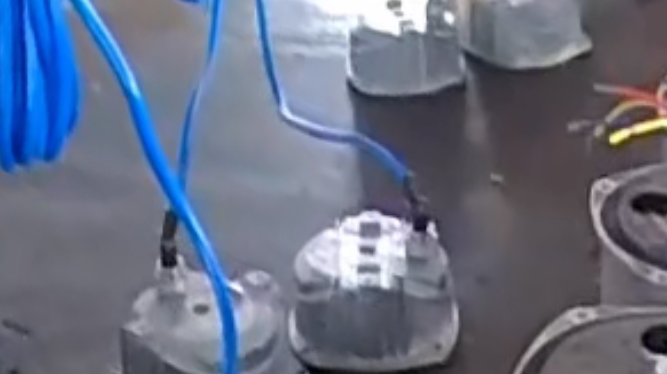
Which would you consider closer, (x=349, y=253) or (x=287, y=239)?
(x=349, y=253)

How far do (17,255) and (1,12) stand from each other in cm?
62.9

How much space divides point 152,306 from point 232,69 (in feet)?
1.590

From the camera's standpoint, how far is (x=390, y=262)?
1.016m

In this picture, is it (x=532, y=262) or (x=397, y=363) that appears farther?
(x=532, y=262)

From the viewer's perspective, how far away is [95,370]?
3.366ft

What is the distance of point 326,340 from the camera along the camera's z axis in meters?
1.031

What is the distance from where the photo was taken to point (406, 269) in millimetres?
1006

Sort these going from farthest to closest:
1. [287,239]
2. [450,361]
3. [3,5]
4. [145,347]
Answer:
[287,239]
[450,361]
[145,347]
[3,5]

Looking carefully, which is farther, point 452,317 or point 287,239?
point 287,239

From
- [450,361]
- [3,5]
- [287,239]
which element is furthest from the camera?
[287,239]

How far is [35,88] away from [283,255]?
2.009 ft

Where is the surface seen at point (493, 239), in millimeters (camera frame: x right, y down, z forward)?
(136, 45, 1113)

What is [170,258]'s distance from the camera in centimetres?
99.1

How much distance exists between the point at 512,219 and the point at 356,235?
17.4 centimetres

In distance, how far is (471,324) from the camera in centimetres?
104.9

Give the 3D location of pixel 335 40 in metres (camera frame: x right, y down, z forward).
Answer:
(0.003, -0.188, 1.671)

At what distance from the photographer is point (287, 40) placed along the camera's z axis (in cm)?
172.4

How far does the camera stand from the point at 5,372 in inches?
40.43

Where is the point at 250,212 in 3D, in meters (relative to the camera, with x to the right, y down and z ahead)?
(-0.080, 0.024, 1.262)

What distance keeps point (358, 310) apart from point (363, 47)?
21.19 inches

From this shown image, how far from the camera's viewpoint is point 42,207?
4.345ft

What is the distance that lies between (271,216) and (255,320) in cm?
29.6
